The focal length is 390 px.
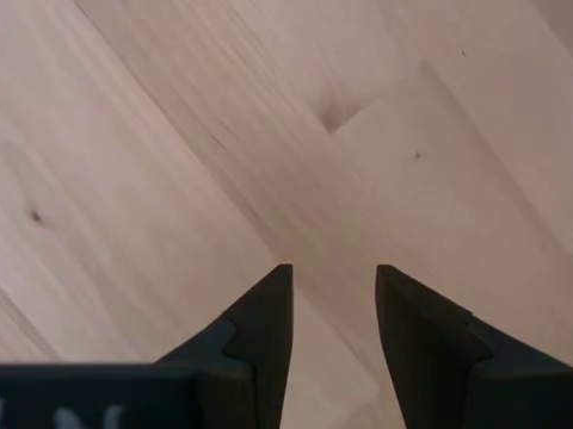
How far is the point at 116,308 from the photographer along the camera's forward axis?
0.513ft

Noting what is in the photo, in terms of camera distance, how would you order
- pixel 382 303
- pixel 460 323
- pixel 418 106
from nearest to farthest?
pixel 460 323, pixel 382 303, pixel 418 106

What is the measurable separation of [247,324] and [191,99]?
4.26 inches

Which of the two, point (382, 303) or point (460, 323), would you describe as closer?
point (460, 323)

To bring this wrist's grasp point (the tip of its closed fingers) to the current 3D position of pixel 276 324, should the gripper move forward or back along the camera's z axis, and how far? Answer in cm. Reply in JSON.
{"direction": "back", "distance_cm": 4.0}

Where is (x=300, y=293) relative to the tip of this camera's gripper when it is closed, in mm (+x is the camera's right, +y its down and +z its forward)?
(-10, 13, 46)

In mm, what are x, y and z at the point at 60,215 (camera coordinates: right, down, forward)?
(-88, 0, 154)

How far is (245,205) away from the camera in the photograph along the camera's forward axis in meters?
0.153

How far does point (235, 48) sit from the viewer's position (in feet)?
0.487

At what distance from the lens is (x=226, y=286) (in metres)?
0.155

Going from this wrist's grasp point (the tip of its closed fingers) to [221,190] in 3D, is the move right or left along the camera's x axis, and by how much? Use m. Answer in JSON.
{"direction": "left", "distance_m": 0.041}

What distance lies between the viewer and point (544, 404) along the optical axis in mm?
44

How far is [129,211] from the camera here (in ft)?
0.504

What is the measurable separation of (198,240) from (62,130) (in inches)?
2.64

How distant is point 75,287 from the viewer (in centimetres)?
15.6

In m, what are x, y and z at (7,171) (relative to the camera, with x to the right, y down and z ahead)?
(-0.108, -0.017, 0.154)

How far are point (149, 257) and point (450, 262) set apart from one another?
0.394 ft

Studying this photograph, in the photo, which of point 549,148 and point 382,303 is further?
point 549,148

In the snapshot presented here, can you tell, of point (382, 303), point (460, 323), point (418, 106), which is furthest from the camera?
point (418, 106)

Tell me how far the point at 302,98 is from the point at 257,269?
6.9cm

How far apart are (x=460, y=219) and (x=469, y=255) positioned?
1.5cm

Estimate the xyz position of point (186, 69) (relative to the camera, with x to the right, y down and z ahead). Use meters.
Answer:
(-0.038, -0.055, 0.149)

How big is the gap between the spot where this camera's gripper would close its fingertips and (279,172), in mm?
58

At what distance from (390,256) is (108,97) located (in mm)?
126

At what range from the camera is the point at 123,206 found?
6.04 inches

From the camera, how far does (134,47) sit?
0.149 m

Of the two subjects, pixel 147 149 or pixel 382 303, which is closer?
pixel 382 303
